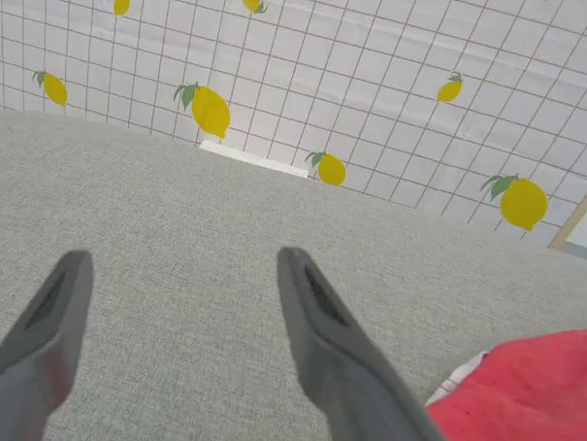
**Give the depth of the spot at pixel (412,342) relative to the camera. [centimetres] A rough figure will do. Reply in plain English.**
Judging by eye, the spot at pixel (412,342) is 28 cm from the camera.

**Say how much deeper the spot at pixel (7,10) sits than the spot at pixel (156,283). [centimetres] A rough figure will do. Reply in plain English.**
The additional distance from the camera to the spot at pixel (7,10), beyond the spot at pixel (156,283), is 57 cm.

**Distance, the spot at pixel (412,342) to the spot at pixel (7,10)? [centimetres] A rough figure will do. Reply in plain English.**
The estimated distance from the spot at pixel (7,10) to the spot at pixel (412,342) is 95 cm.

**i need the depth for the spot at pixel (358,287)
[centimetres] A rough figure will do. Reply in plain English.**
The spot at pixel (358,287) appears at a camera distance of 31 cm.

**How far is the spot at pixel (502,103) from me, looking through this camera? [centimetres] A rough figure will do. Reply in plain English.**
The distance between the lens and the spot at pixel (502,103) is 87 cm.

